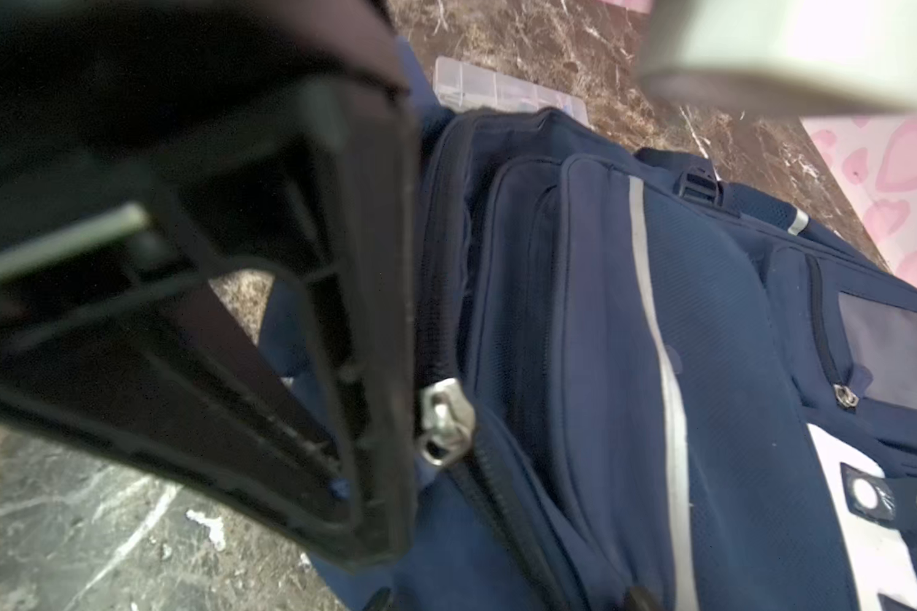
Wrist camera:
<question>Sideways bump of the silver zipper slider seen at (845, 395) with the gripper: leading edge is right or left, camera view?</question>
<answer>right</answer>
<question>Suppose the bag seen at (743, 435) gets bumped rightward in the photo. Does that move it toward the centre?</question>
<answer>no</answer>
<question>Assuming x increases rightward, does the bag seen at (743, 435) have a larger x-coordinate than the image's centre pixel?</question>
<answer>yes</answer>
